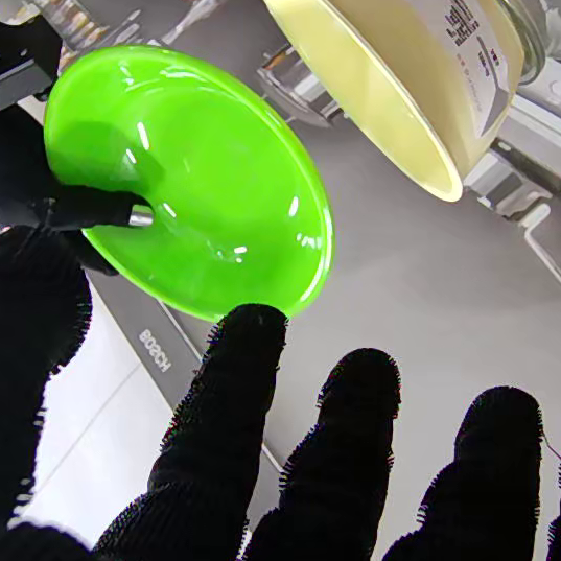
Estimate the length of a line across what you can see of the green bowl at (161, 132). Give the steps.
Physical size ≈ 17.8 cm
Edge pixels: (71, 65), (308, 303)
Apparent size = √((308 − 71)² + (303 − 65)²) = 336 px
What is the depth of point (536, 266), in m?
0.474
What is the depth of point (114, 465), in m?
0.584
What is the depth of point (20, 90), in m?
0.296
